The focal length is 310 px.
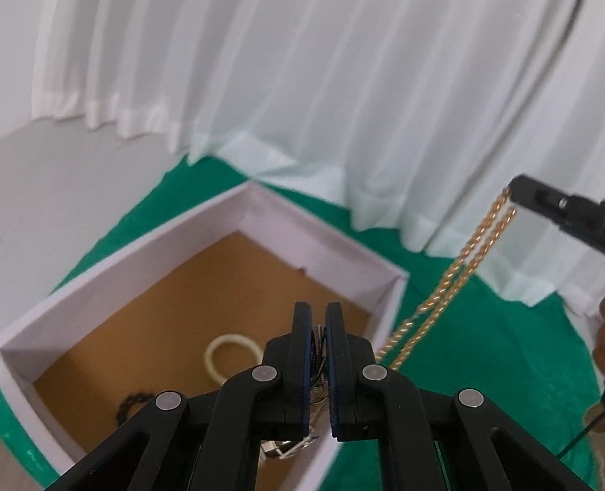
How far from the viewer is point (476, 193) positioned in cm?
62.4

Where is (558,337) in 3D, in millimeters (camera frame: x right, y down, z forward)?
(722, 273, 626)

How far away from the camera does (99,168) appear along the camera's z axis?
59.6cm

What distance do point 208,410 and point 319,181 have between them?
0.697 meters

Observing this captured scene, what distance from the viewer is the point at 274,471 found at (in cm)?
27.9

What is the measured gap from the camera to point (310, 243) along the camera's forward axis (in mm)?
512

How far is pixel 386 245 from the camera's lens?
0.709 metres

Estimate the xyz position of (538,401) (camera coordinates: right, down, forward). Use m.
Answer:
(0.494, 0.340, 0.451)

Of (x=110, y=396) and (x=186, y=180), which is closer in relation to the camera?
(x=110, y=396)

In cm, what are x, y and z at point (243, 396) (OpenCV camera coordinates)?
(-1.5, 3.8, 7.0)

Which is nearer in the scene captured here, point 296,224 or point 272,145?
point 296,224

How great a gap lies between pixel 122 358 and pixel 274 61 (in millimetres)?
628

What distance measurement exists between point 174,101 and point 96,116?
11.04 inches

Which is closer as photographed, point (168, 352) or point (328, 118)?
point (168, 352)

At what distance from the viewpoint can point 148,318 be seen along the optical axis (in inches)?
14.64

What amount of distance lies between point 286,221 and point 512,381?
1.837 feet

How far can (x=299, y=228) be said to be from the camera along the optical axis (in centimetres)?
50.7

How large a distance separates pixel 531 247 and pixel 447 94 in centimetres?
44.1

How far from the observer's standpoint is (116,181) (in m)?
0.584

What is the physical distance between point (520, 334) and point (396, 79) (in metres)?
0.648

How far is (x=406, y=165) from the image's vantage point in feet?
2.121

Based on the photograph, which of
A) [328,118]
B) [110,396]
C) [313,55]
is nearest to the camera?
[110,396]

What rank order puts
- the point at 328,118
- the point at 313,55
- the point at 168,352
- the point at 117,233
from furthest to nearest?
the point at 328,118 > the point at 313,55 > the point at 117,233 > the point at 168,352
